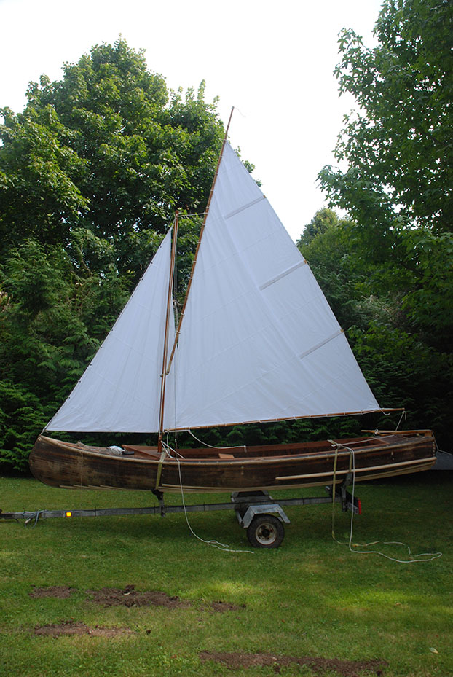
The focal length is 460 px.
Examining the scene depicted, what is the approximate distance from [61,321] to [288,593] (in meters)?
11.4

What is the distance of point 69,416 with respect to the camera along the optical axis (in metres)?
6.91

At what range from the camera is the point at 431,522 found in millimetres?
8508

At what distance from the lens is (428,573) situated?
575 cm

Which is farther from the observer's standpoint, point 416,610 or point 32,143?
point 32,143

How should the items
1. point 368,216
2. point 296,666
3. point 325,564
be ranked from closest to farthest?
point 296,666 < point 325,564 < point 368,216

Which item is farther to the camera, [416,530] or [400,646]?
[416,530]

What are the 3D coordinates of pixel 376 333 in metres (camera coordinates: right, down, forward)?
(3.47, -0.12, 10.60)

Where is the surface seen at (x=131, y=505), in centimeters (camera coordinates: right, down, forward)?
(-199, 349, 956)

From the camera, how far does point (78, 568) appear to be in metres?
5.61

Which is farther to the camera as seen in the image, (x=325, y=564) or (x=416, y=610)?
(x=325, y=564)

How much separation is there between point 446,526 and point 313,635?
204 inches

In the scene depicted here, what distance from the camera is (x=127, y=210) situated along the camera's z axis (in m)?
18.9

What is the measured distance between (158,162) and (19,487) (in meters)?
13.3

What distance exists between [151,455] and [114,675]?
151 inches

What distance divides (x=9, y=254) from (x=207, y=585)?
15225 mm

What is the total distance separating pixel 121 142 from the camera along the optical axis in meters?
17.8

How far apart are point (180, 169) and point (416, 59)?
10.3m

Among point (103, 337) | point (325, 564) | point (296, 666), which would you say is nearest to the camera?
point (296, 666)

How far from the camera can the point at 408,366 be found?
1316 cm

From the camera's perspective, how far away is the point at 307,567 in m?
5.89

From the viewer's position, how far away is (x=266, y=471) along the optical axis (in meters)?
6.73

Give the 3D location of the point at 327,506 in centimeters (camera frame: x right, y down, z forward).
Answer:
(207, 344, 940)
